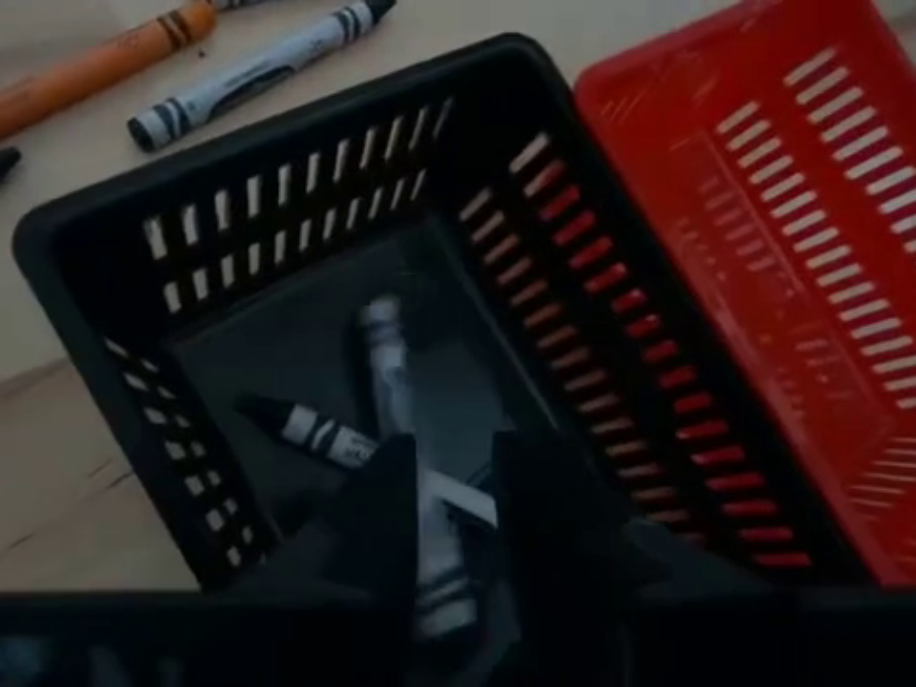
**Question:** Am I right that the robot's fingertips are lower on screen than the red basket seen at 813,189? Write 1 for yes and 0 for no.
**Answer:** 1.

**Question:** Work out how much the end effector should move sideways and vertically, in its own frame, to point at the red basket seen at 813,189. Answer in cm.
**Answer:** The sideways and vertical offset from the gripper's axis to the red basket seen at 813,189 is 12.4 cm right and 3.6 cm up.

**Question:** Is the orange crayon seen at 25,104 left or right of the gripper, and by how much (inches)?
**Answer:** In the left-right direction, the orange crayon seen at 25,104 is displaced from the claw by 4.0 in left.

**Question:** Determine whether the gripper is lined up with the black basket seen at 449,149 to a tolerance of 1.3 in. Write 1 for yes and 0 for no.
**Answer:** 0

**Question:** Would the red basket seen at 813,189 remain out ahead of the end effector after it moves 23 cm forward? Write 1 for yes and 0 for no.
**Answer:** 0

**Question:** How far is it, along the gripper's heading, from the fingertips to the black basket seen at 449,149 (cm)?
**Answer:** Depth-wise, along the approach, the black basket seen at 449,149 lies in front of the fingers by 6.4 cm.

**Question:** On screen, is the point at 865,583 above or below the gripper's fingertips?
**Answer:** The point at 865,583 appears below the gripper's fingertips in the picture.

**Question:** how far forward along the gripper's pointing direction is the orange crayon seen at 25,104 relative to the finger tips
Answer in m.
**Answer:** Counting only the direction the gripper points, the orange crayon seen at 25,104 is ahead of the jaw tips by 0.062 m.

